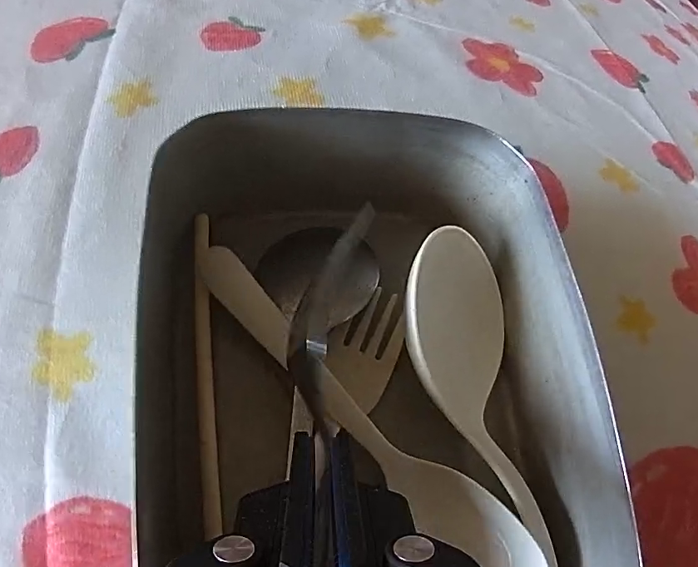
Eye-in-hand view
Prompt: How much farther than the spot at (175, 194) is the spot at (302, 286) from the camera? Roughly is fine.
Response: 3 cm

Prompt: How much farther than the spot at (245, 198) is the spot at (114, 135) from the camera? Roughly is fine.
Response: 3 cm

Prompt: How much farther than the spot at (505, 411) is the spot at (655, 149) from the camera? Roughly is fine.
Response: 11 cm

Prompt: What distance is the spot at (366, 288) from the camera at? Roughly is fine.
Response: 18 cm

